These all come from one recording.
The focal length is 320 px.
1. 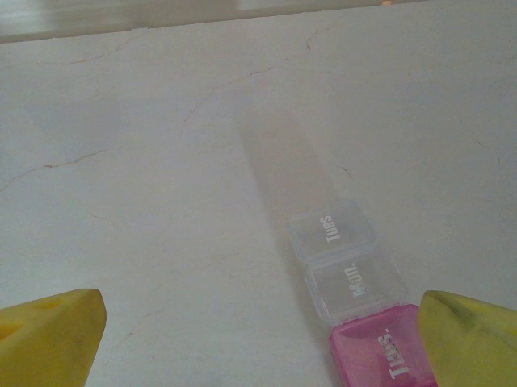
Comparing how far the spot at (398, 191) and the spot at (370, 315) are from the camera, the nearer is the spot at (370, 315).
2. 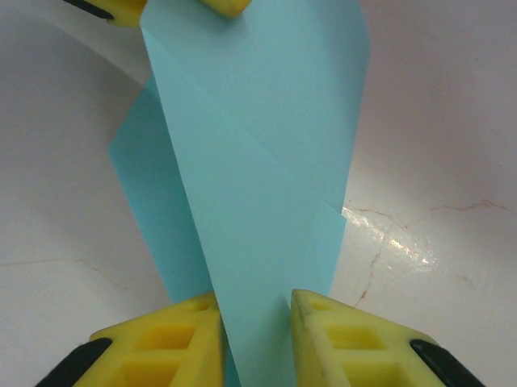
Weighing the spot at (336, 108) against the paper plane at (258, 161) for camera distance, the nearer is the paper plane at (258, 161).
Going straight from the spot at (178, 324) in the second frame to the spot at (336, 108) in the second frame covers 11.5 centimeters.
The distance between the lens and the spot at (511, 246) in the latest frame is 13.6 centimeters.
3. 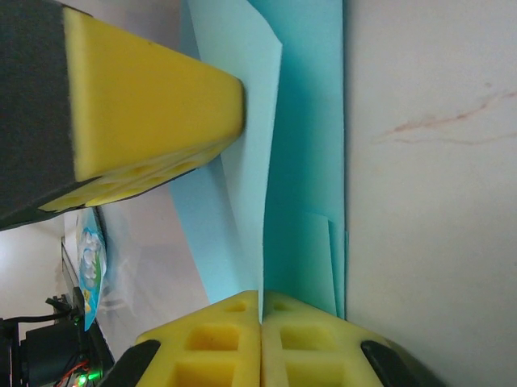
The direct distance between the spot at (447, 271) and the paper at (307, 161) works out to 4.1 centimeters.
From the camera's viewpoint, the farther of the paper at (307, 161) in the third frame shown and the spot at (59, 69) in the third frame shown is the paper at (307, 161) in the third frame shown.
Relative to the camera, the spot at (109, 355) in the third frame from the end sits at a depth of 15.2 centimeters.
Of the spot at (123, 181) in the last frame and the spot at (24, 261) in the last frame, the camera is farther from the spot at (24, 261) in the last frame.
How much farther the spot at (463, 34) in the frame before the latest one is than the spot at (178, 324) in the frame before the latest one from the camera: 11.6 centimeters.
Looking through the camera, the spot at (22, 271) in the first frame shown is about 18.9 centimeters away.
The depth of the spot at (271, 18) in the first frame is 35.7 centimeters.
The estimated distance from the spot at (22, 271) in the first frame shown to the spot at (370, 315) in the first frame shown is 19.7 centimeters.
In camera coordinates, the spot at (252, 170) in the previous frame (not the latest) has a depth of 11.6 centimeters.
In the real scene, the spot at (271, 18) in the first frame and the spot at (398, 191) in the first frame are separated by 26.8 centimeters, point to point.
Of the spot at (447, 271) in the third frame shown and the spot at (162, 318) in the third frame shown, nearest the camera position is the spot at (447, 271) in the third frame shown.
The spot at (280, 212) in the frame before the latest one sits 11.6 centimeters from the camera.
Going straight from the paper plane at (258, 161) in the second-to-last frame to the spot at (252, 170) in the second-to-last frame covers 0.6 centimeters.
